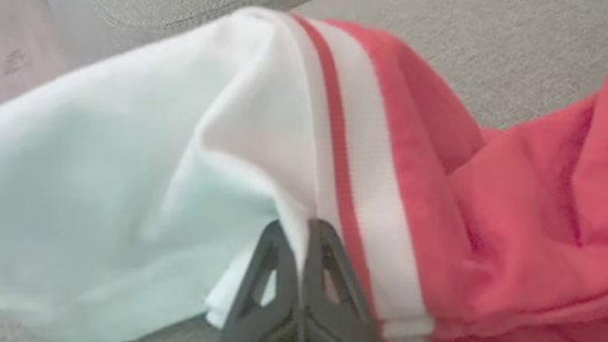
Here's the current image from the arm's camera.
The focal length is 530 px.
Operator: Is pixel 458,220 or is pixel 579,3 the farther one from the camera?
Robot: Looks like pixel 579,3.
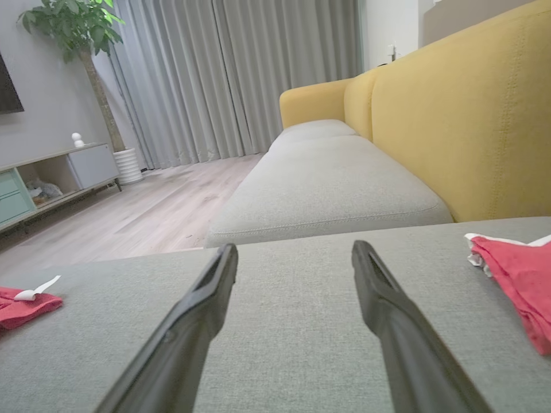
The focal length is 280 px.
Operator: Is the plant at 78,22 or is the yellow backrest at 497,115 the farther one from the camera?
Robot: Looks like the plant.
